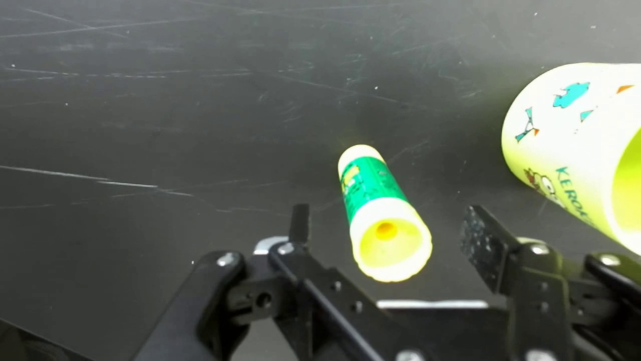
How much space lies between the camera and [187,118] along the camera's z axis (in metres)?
0.24

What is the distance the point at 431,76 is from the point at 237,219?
0.535 ft

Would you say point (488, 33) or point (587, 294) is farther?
point (488, 33)

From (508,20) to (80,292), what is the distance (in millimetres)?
354

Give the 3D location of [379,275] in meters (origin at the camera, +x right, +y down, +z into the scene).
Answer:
(0.023, 0.038, 0.148)

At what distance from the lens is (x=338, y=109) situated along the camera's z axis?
0.24 meters

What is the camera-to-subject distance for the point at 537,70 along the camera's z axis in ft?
0.76

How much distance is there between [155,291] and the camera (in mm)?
284

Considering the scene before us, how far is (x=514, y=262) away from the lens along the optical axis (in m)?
0.12

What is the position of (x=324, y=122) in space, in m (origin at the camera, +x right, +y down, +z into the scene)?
(0.002, -0.039, 0.241)

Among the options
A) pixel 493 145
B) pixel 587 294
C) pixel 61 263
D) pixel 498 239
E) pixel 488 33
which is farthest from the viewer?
pixel 61 263

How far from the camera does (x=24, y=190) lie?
0.26m

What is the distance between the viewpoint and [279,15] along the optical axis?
220mm

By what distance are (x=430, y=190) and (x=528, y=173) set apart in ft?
0.20

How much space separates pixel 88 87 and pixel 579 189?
0.28 metres

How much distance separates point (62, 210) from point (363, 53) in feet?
0.77

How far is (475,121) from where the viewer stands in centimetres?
24.3

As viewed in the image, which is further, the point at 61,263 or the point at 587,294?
the point at 61,263

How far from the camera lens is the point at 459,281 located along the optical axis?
0.934 ft

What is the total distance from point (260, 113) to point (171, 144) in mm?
63

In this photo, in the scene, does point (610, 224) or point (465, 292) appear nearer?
point (610, 224)

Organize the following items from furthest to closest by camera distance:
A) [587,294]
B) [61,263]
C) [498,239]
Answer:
1. [61,263]
2. [498,239]
3. [587,294]

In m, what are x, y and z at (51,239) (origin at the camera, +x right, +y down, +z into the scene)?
(-0.197, 0.042, 0.267)
